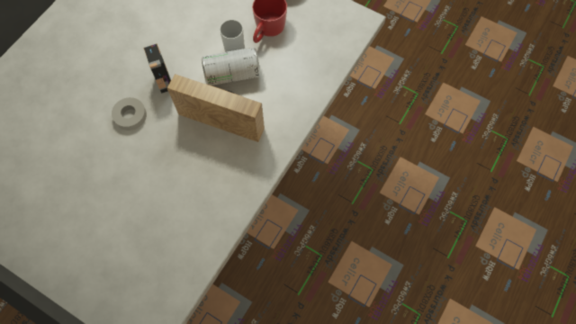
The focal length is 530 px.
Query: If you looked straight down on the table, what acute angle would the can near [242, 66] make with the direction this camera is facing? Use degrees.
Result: 79°
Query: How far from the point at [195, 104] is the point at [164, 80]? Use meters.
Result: 0.118 m
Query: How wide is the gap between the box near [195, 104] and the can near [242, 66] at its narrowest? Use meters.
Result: 0.043 m
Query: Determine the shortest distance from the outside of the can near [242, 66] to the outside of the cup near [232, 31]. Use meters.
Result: 0.011 m
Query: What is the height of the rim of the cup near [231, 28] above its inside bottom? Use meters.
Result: 0.065 m
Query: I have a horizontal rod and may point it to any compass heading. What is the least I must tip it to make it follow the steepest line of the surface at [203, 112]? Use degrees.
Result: 90°
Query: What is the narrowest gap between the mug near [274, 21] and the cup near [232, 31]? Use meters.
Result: 0.020 m
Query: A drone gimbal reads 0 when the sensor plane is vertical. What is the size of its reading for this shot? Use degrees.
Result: 67°
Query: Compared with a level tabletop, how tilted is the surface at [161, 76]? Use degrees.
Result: 90°
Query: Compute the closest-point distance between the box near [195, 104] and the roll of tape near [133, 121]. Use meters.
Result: 0.069 m
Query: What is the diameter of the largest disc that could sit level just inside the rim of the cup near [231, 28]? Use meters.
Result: 0.049 m
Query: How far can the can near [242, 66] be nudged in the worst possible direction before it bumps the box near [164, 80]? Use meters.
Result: 0.073 m
